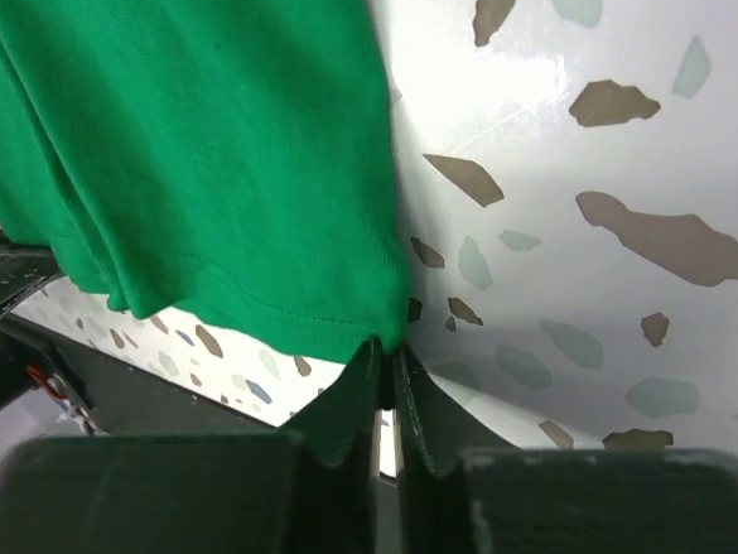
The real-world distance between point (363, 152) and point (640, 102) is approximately 0.054 m.
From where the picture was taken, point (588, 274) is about 0.099 m away.
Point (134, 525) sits 0.031 m from the camera.
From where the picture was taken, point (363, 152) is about 0.109 m away.
